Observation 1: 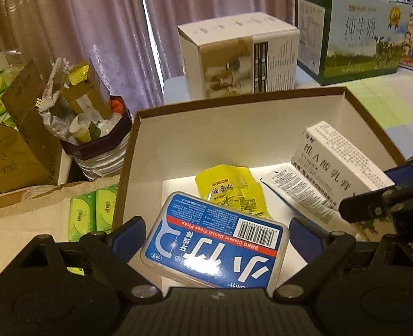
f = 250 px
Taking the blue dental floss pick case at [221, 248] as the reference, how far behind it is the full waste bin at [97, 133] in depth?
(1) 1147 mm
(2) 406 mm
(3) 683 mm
3
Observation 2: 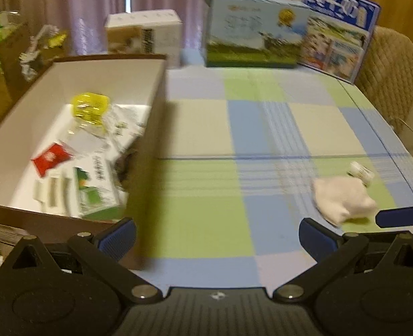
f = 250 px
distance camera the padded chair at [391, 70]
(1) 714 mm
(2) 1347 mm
1
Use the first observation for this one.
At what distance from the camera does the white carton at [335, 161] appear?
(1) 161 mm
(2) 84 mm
1
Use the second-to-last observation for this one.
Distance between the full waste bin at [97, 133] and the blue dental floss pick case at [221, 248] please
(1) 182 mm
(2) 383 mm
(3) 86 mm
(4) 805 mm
4
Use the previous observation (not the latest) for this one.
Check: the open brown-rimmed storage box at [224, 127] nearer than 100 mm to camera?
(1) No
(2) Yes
1
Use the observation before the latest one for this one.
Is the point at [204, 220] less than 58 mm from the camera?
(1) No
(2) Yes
1
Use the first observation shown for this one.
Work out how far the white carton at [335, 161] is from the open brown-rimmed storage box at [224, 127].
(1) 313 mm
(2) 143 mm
2
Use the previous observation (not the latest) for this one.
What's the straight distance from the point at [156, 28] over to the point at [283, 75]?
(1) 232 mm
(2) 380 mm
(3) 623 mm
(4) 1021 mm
4
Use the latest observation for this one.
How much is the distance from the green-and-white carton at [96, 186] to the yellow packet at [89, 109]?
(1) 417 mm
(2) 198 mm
2
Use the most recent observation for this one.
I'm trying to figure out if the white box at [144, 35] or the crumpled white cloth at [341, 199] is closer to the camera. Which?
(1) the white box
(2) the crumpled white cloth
2
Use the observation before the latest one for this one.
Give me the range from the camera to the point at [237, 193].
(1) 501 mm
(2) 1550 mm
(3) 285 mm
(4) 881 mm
3
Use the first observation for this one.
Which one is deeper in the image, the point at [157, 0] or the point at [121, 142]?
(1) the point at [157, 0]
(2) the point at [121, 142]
1
